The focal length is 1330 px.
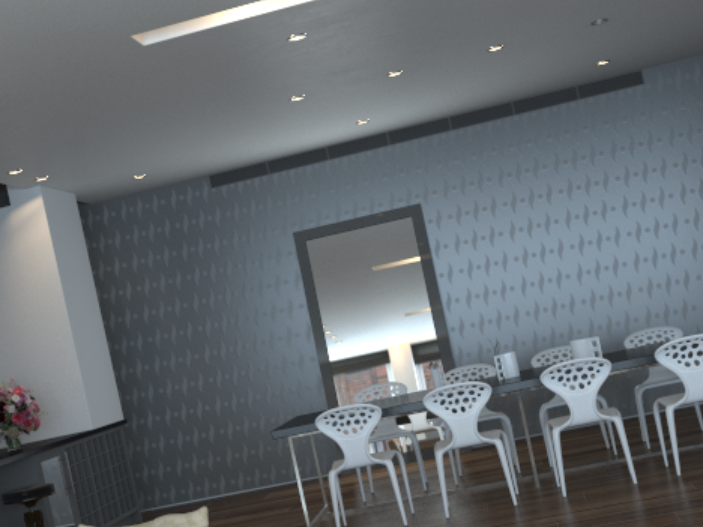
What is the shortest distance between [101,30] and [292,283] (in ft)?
19.9

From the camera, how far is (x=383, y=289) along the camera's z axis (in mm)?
12306

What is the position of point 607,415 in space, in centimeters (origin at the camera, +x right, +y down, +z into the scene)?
(160, 96, 846)

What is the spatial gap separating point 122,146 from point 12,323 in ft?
6.48

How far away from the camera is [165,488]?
12560 millimetres

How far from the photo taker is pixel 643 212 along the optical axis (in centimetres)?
1215

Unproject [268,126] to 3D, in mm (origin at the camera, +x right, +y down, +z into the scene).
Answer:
(-663, -1071, 10621)

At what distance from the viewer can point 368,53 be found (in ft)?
28.5

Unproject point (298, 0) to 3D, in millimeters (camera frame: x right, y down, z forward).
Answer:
(-283, -1349, 7030)

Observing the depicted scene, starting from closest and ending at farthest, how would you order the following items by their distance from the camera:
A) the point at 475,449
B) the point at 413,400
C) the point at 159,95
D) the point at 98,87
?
the point at 98,87
the point at 159,95
the point at 413,400
the point at 475,449

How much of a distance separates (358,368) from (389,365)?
11.4 inches

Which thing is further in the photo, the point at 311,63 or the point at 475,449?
the point at 475,449

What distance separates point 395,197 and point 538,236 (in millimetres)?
1332

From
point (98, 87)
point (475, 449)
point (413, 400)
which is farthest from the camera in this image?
point (475, 449)

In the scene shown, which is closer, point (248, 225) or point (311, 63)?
point (311, 63)

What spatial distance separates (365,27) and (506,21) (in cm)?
121

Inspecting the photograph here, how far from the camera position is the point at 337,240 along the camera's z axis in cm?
1241

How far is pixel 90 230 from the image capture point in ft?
41.7

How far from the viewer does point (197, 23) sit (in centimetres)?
708

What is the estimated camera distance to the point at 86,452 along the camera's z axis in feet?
34.9

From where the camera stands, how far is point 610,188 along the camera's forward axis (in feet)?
40.0

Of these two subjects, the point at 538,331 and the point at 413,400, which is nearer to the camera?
the point at 413,400

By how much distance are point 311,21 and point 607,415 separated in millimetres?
3079
